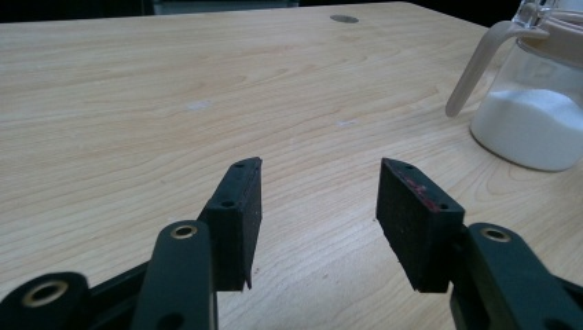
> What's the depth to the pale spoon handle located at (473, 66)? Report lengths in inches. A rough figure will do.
Approximately 8 in
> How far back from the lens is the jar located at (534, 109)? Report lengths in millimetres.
Approximately 205 mm
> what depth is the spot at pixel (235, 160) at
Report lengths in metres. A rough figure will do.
Approximately 0.20 m
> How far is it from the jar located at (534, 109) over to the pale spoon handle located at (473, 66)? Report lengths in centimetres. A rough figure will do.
Approximately 5 cm
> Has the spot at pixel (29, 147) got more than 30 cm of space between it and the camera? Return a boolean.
False
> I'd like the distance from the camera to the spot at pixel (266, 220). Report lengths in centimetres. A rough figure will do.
Approximately 17 cm
